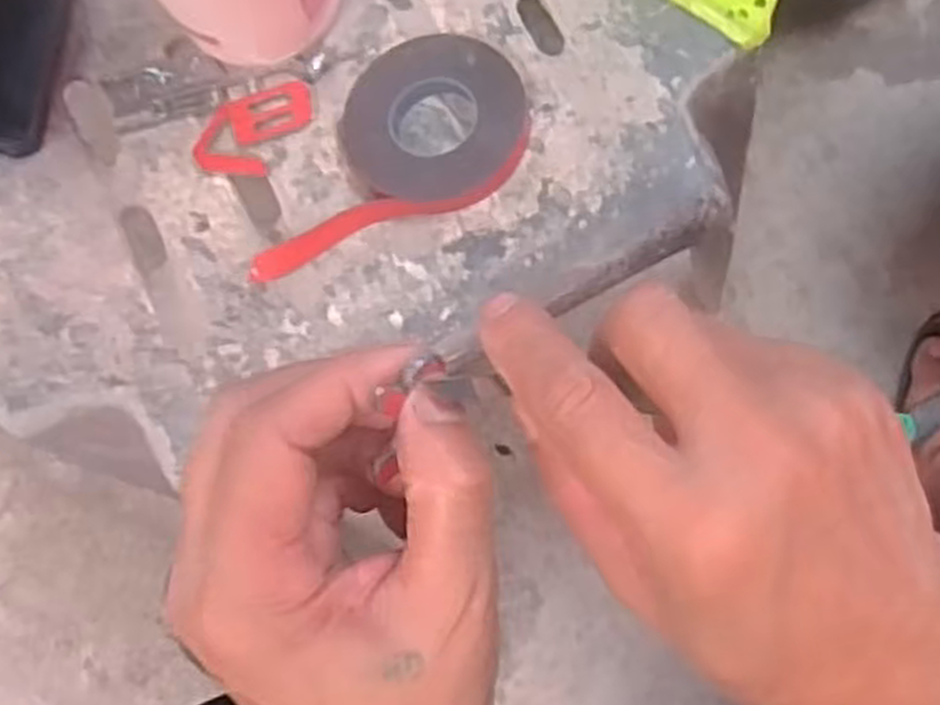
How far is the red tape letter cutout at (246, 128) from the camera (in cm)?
44.6
